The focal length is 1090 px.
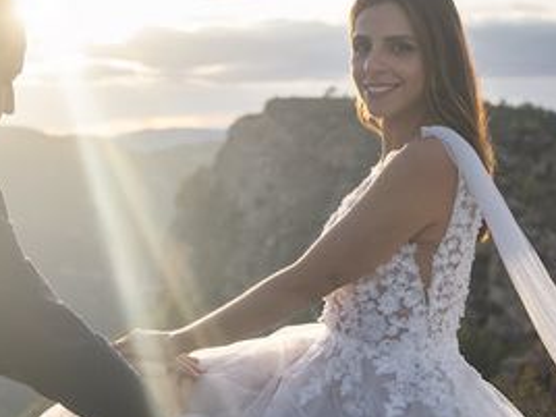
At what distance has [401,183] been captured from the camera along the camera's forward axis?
13.6ft

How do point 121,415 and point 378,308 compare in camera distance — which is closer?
point 121,415

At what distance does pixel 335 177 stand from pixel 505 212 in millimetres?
47734

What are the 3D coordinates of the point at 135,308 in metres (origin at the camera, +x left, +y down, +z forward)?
(8.92, 6.25, 68.04)

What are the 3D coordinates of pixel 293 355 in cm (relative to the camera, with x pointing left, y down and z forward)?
(-6, 59, 435)

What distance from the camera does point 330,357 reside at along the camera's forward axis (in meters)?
4.17

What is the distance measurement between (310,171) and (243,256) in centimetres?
530

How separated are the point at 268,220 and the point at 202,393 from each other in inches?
1995

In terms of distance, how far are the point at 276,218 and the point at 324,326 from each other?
49.8 meters

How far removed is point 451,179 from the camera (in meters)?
4.22

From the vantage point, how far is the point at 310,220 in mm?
51797

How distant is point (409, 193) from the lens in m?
4.15

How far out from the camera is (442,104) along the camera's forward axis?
4389 millimetres

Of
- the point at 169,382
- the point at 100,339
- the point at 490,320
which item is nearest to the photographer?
the point at 100,339

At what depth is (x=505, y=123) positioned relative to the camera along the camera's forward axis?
42.0 m

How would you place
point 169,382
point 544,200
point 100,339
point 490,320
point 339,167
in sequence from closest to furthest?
point 100,339, point 169,382, point 490,320, point 544,200, point 339,167

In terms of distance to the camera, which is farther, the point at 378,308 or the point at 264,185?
the point at 264,185

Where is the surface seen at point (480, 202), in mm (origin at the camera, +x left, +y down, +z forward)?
(-757, -22, 4164)

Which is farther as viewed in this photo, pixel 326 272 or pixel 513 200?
pixel 513 200

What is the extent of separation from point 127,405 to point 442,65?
194 centimetres

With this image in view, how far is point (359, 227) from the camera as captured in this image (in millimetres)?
4125

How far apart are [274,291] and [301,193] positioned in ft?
161

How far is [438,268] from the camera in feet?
13.7
